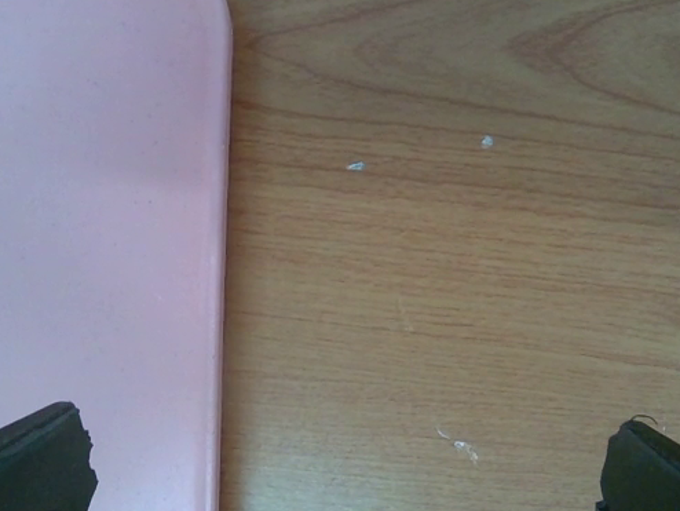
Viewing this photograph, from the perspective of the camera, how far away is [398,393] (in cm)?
15.2

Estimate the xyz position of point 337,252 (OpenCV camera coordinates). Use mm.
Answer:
(-1, -1, 150)

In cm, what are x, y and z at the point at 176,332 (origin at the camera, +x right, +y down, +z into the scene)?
(-4.7, 2.2, 15.6)

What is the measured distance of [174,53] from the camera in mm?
148

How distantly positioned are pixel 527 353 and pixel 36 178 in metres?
0.149

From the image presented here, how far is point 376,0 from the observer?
14.3 cm

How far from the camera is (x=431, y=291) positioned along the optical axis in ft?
0.486

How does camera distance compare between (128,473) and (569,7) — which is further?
(128,473)

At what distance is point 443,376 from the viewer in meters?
0.150

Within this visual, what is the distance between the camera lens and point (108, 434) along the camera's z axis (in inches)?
6.34

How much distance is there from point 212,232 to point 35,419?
76 millimetres

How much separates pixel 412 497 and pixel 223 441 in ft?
0.187

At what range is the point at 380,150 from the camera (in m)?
0.146

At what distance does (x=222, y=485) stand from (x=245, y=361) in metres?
0.039

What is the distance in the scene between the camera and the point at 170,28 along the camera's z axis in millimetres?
148

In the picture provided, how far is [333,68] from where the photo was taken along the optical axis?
146mm

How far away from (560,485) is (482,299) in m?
0.057

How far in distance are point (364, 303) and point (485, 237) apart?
38 millimetres

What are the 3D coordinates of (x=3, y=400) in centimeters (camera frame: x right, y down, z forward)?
(-10.3, 4.4, 16.4)
